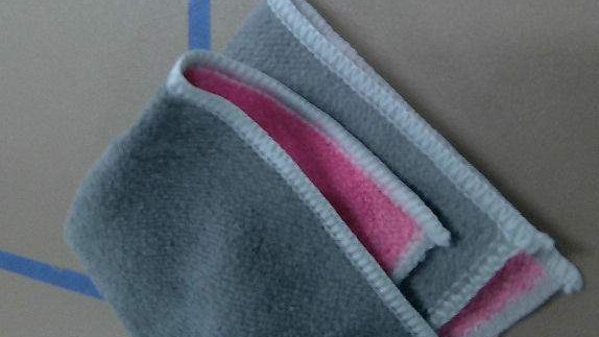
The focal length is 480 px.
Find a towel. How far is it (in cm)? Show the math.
Pixel: (472, 287)
Edges: (258, 6), (520, 317)
Size in pixels = sqrt((520 - 258)**2 + (317 - 6)**2) = 407 px
Actual size ~ 12.3 cm
Distance = focal length * actual size / size in pixels = 480 * 12.3 / 407 = 14.5 cm
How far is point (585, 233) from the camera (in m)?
0.132
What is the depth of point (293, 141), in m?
0.149
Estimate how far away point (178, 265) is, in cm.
16.3
